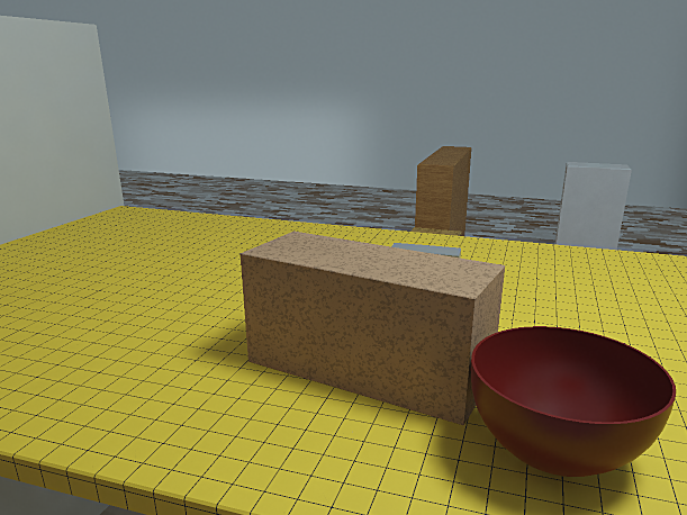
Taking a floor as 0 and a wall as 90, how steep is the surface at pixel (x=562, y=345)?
83°
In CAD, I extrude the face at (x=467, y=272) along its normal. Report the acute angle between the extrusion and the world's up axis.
0°
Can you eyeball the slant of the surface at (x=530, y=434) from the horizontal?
80°
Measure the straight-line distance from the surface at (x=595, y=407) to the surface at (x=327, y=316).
27 centimeters
